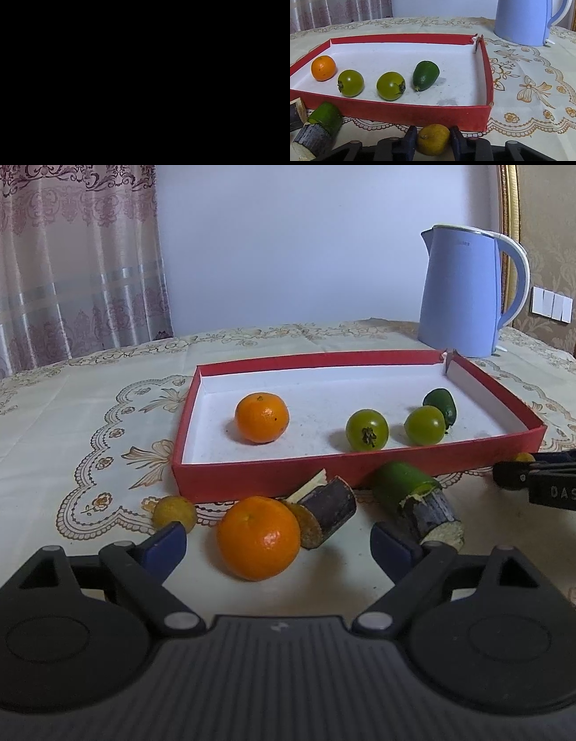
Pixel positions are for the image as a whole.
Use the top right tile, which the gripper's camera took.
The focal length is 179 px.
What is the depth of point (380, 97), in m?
0.22
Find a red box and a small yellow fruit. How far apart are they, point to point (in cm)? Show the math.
Red box: pixel (410, 112), depth ≈ 16.3 cm
Small yellow fruit: pixel (433, 140), depth ≈ 12.4 cm
Gap across the image ≈ 2.5 cm
Depth gap = 16.3 − 12.4 = 3.9 cm
Distance = √(gap across the image² + depth gap²) = √(2.5² + 3.9²) = 4.6 cm
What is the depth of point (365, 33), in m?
0.46
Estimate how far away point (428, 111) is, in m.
0.16
